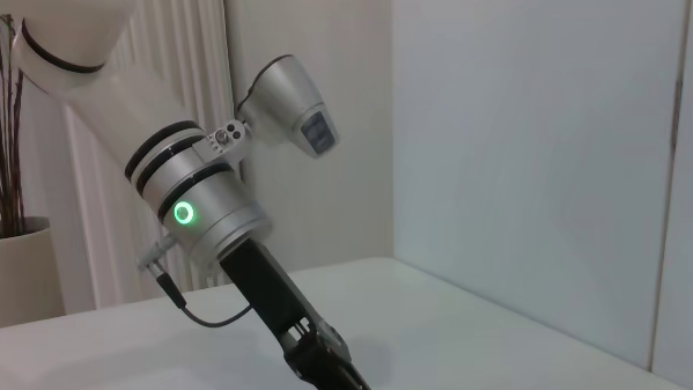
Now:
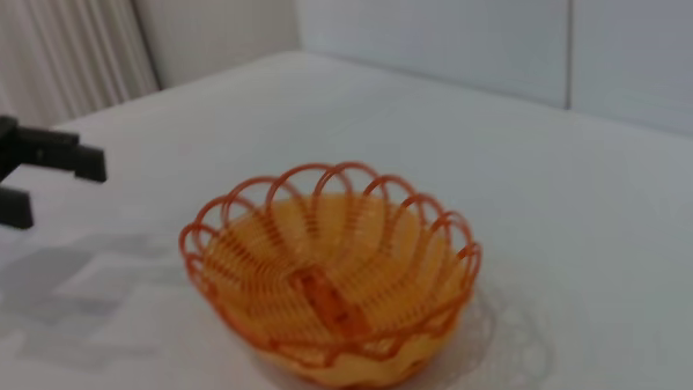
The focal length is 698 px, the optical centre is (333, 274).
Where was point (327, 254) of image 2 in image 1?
out of view
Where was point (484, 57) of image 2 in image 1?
[569, 304]
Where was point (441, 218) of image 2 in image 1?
out of view
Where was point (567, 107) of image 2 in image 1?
[649, 369]
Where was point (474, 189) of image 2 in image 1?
out of view
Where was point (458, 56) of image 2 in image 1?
[544, 297]
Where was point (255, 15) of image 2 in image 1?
[353, 210]
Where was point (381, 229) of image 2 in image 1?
out of view
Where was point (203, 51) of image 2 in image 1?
[299, 230]
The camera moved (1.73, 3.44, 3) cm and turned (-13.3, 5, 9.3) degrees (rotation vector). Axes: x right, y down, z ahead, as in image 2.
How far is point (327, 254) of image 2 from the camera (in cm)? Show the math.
Same point in image 1: out of view, so can't triangulate
Estimated depth ≈ 38.3 cm
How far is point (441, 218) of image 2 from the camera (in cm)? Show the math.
Same point in image 1: out of view, so can't triangulate
Estimated depth ≈ 33.9 cm
